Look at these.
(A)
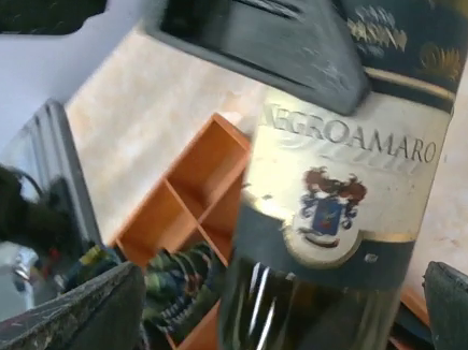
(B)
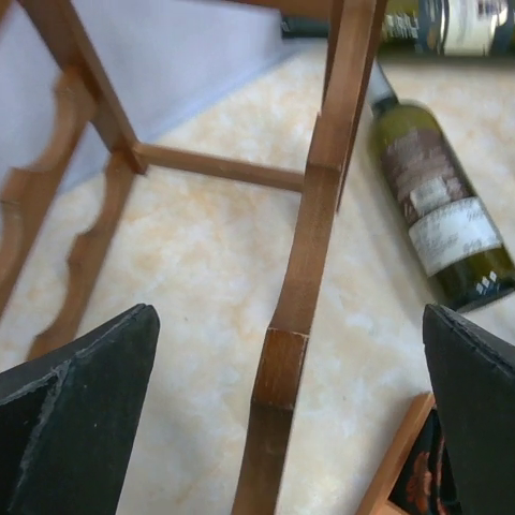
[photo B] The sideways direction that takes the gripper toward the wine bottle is right.
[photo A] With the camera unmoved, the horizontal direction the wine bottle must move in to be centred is left.
